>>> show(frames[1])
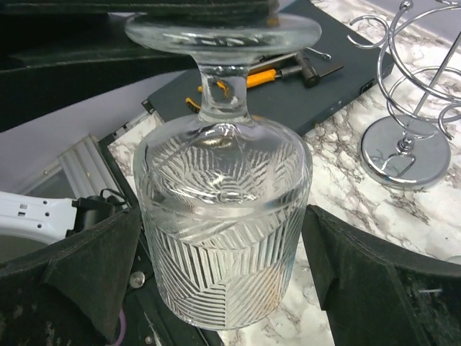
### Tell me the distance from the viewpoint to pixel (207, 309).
4.3 inches.

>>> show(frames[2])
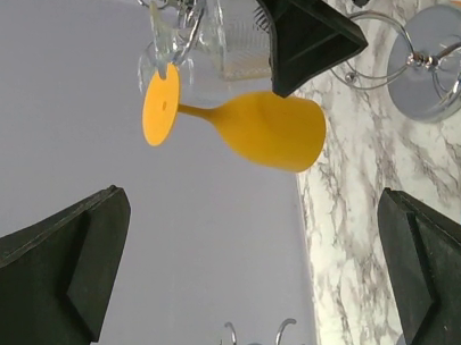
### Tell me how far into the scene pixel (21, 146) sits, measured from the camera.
27.8 inches.

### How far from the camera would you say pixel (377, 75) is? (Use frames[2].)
25.3 inches.

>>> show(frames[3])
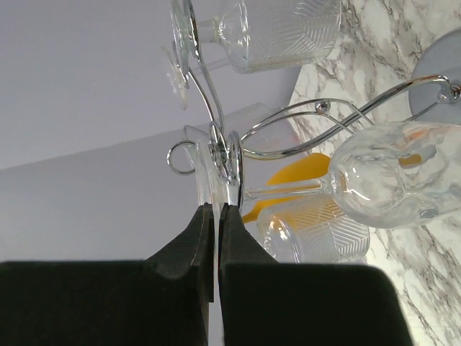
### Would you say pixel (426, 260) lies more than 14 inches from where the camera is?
Yes.

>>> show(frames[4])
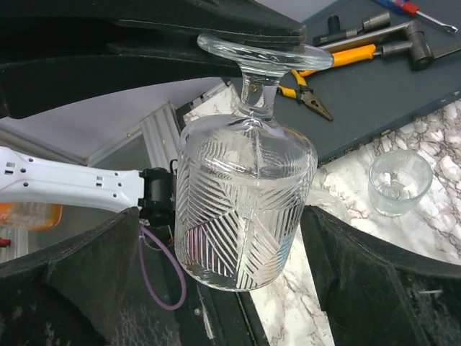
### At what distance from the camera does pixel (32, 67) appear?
3.6 inches.

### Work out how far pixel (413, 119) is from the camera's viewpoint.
17.5 inches.

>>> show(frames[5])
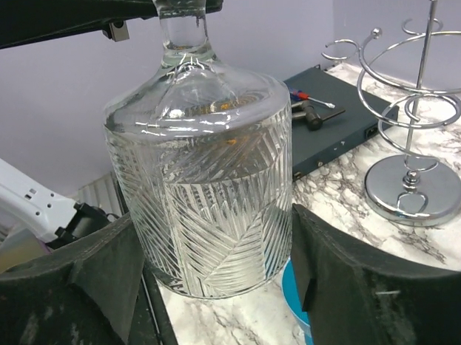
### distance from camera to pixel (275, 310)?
16.3 inches.

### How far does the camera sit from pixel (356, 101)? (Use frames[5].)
24.6 inches.

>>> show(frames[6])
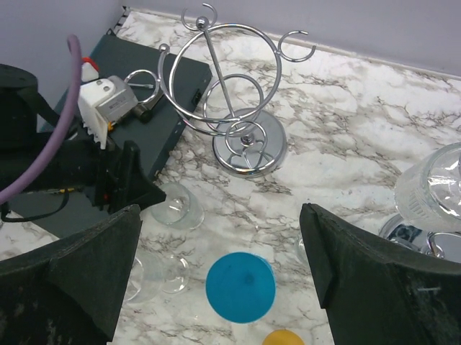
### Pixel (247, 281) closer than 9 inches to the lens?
No.

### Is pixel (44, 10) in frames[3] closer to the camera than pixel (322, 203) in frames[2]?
Yes.

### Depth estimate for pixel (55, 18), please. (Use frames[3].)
17.9 inches.

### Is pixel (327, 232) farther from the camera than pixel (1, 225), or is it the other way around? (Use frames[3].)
Pixel (1, 225).

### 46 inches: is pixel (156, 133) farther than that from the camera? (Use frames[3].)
No.

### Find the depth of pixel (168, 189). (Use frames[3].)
27.8 inches.

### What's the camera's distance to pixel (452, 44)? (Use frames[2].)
19.3 inches.

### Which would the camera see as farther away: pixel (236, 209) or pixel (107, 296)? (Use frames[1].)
Pixel (107, 296).

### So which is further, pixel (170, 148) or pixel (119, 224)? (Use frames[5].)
Pixel (119, 224).

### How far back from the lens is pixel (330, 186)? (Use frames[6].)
20.4 inches.

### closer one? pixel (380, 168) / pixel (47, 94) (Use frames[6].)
Pixel (380, 168).

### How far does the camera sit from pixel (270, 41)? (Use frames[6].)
13.8 inches.

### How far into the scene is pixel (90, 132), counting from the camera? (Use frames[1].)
27.0 inches.

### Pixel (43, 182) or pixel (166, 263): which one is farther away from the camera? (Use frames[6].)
Pixel (166, 263).

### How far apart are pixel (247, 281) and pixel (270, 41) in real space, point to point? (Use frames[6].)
11.7 inches.

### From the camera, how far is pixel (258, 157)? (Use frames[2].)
17.5 inches.

